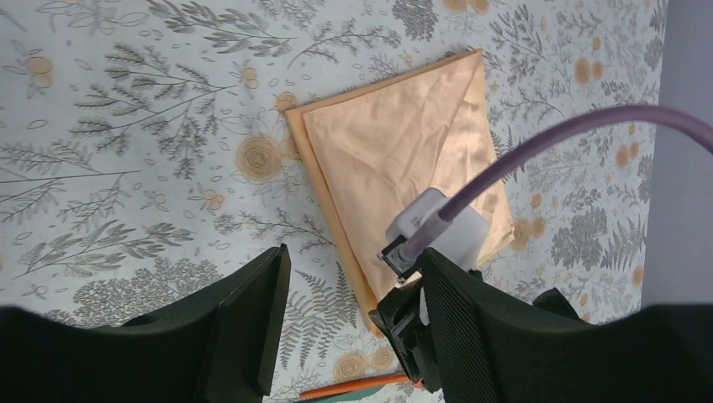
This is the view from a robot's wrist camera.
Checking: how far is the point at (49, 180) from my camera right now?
About 24.7 cm.
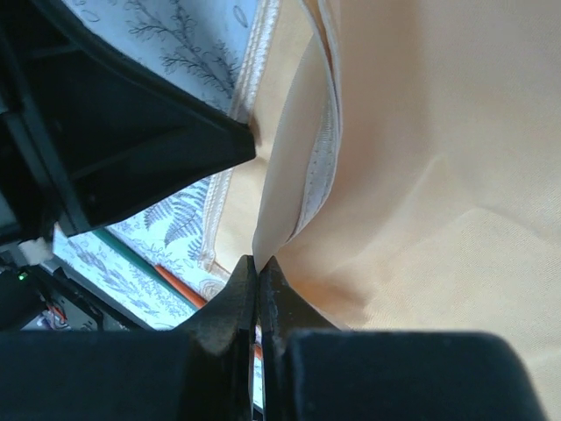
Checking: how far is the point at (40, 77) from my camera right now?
About 11.1 cm.
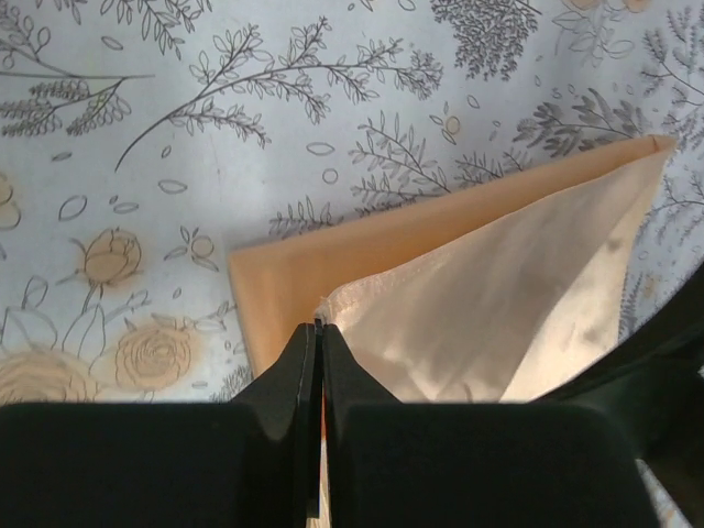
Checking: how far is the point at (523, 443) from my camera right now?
About 3.3 cm.
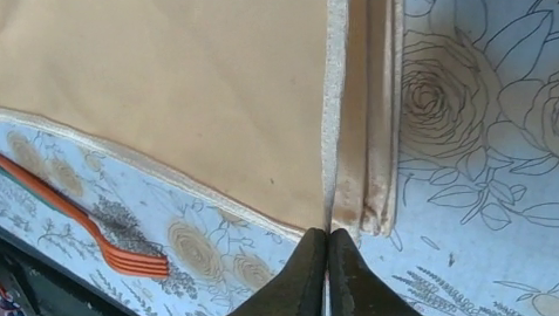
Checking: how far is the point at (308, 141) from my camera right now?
About 17.4 cm.
